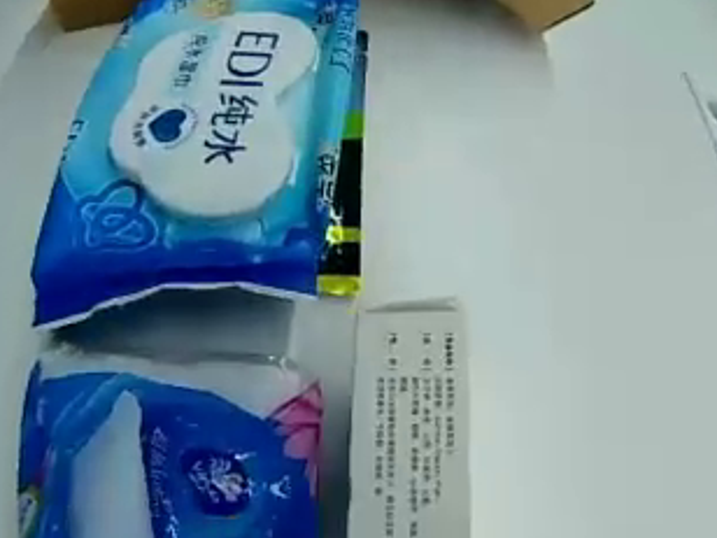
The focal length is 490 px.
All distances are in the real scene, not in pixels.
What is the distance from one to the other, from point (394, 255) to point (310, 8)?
0.126 metres

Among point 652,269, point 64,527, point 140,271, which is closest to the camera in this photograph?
point 64,527

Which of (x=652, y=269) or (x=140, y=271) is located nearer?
(x=140, y=271)

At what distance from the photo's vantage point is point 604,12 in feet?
1.037

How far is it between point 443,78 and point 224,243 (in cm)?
15.9

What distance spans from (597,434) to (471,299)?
3.01 inches

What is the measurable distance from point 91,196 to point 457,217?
14.6 cm

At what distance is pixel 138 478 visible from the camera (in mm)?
99

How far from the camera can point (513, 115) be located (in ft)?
0.795

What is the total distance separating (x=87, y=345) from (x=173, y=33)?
5.40 inches

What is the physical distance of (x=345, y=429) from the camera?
0.543ft

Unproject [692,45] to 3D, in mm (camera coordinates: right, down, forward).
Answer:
(280, -218, 331)

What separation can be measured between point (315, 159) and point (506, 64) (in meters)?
0.157

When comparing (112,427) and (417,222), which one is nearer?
(112,427)

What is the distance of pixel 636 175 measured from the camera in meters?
0.240

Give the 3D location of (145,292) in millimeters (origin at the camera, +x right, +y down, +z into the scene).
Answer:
(-63, 5, 137)

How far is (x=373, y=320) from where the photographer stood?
126 mm

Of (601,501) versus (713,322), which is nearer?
(601,501)

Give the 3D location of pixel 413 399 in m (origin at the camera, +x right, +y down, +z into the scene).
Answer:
(0.013, 0.031, 0.114)

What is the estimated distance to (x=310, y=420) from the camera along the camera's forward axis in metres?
0.129

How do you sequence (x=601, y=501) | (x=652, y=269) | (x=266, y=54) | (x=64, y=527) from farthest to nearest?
1. (x=652, y=269)
2. (x=266, y=54)
3. (x=601, y=501)
4. (x=64, y=527)

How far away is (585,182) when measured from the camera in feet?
0.755

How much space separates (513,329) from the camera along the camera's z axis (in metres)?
0.190
